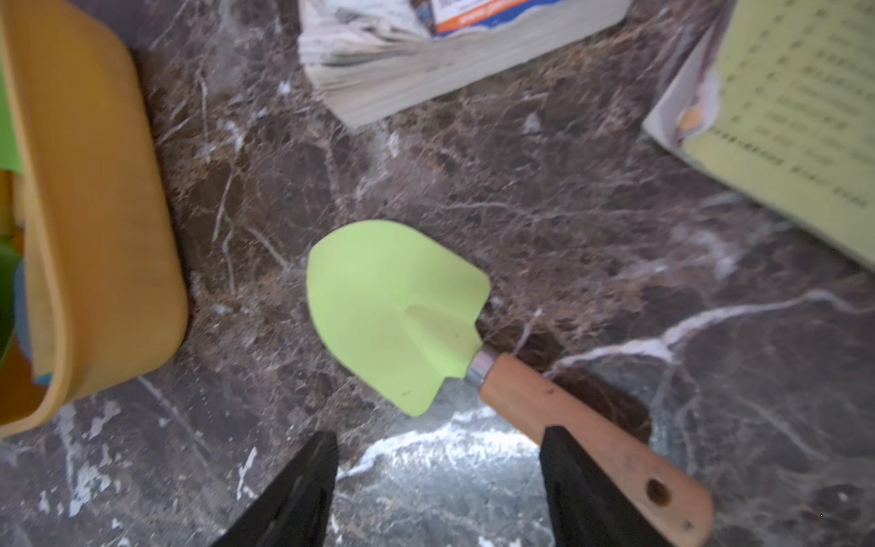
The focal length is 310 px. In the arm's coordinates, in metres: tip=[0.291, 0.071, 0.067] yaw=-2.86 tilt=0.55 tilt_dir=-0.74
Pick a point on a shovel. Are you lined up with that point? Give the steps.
Shovel: pixel (393, 312)
Spot straight below the gripper: (471, 385)
Gap right in the picture ≈ -0.039 m
Gap up in the picture ≈ 0.032 m
Picture right, in the arm's axes = (cos(yaw), sin(yaw)) = (cos(-2.86), sin(-2.86)) = (-0.961, -0.278)
Picture up, in the arm's axes = (-sin(yaw), cos(yaw)) = (0.278, -0.961)
Move = gap right × picture right + gap up × picture up = -0.039 × (-0.961, -0.278) + 0.032 × (0.278, -0.961) = (0.046, -0.020) m
New position = tip + move = (0.291, 0.071) + (0.046, -0.020) = (0.337, 0.051) m
Length of the move = √(0.046² + (-0.020)²) = 0.050 m
Lined up (within 0.02 m)? 0.050 ≥ 0.02, so no
